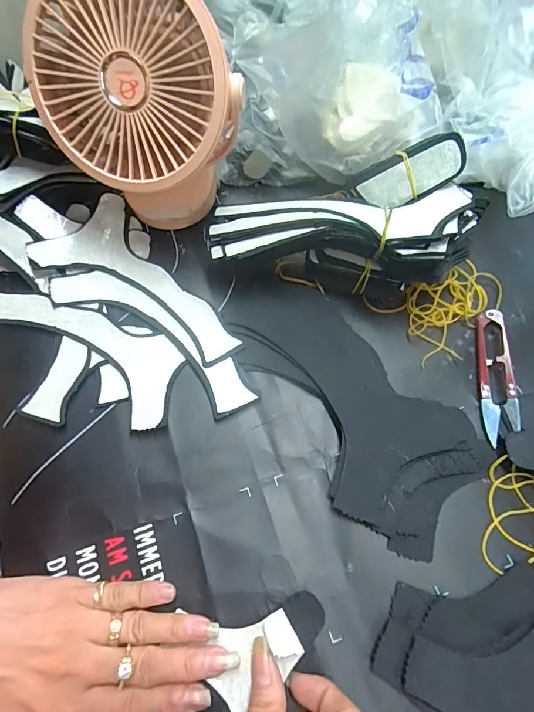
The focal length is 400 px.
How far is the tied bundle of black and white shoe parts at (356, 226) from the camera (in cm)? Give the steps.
Opposite edges: (207, 249), (466, 165)
Real size ≈ 20.6 cm
Size in pixels = √((466 − 207)² + (249 − 165)²) = 272 px
Depth = focal length × real size / size in pixels = 400 × 20.6 / 272 = 30.3 cm
